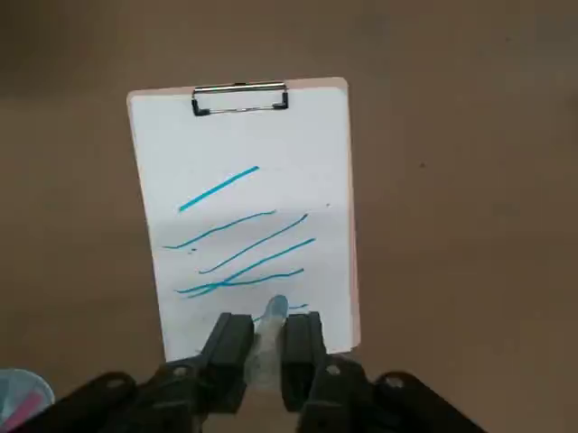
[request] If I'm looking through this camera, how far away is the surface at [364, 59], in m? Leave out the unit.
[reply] 0.363
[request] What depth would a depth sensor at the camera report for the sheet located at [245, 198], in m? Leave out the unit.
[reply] 0.370
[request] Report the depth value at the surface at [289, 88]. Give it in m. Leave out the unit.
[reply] 0.356
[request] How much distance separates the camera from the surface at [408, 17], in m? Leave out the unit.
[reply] 0.361
